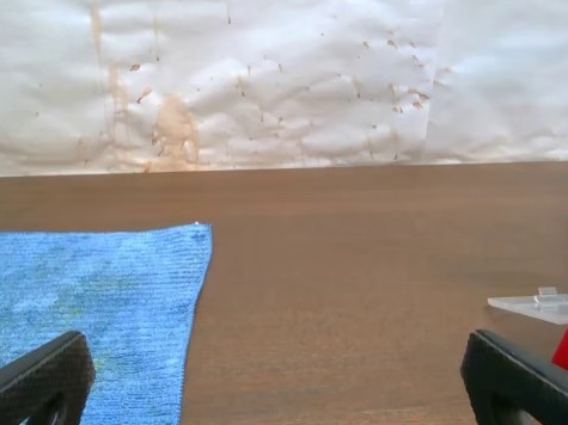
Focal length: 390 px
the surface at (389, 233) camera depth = 46 cm
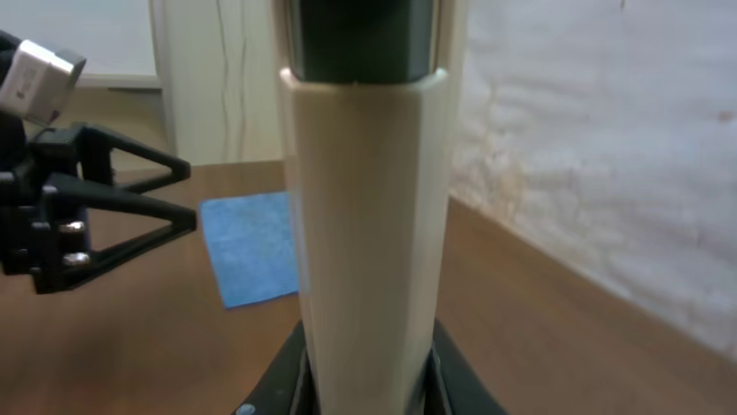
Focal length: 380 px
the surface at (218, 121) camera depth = 161 cm
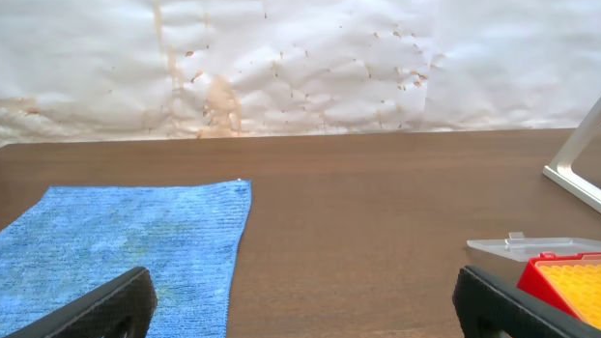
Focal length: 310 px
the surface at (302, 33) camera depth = 54 cm
